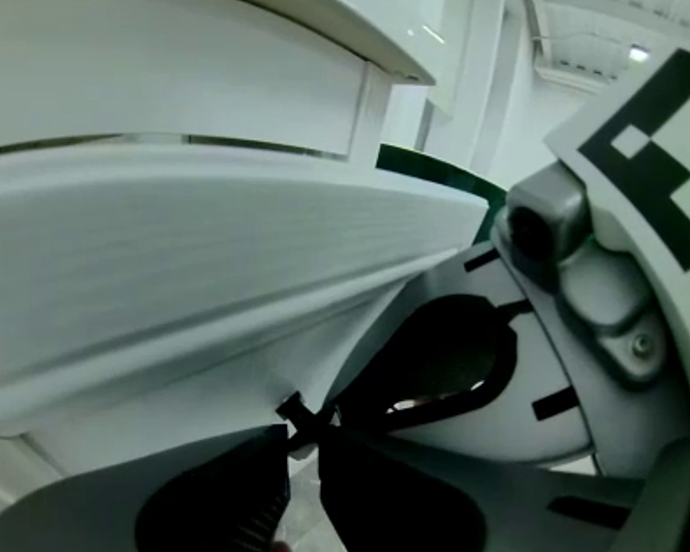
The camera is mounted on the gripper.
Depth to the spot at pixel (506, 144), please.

approximately 241.9 cm

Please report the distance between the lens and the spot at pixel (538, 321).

approximately 7.8 cm

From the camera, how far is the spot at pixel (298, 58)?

approximately 16.5 cm

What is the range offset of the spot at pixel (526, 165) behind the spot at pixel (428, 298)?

approximately 274.9 cm

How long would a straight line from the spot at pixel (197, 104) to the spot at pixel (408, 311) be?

approximately 16.3 cm

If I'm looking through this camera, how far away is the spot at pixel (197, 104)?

approximately 12.8 cm

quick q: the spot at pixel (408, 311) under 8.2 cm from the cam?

no

